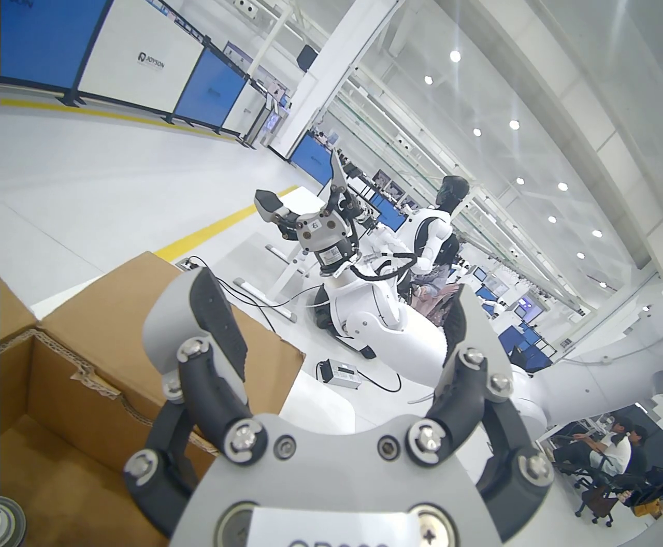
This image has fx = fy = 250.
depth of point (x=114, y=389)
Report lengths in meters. 0.20
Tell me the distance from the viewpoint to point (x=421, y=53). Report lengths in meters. 7.21
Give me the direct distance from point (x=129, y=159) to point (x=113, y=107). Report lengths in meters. 1.10
